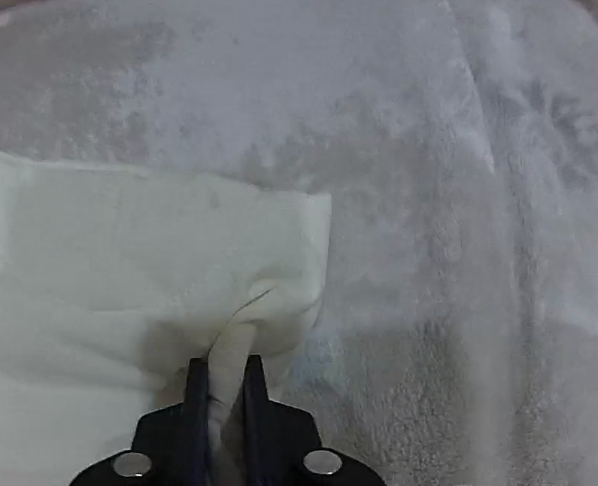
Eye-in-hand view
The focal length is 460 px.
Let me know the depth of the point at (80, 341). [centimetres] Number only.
13.6
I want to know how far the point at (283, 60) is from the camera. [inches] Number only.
8.2
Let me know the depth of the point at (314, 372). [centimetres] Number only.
13.8
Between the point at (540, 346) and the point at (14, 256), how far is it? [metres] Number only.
0.182
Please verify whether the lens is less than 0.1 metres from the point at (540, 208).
no
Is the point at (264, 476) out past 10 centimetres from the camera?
no
